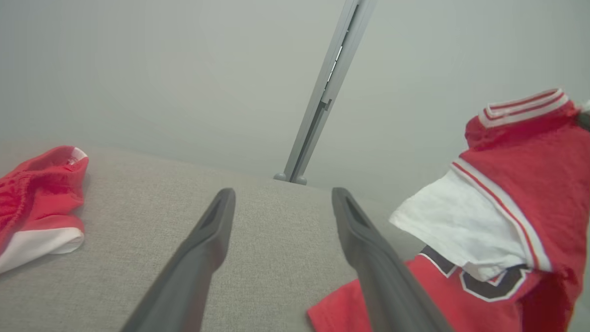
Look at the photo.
Can you see whether the garment at (525,187) or the point at (20,201) is farther from the camera? the garment
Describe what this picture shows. Two dark gripper fingers reach over a plain greyish surface with red and white clothing on the left and right, in front of a pale wall with a slanted metal post.
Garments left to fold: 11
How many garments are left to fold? There are 11 garments left to fold.
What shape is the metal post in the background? It is long, straight and narrow.
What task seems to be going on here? Handling or folding clothes
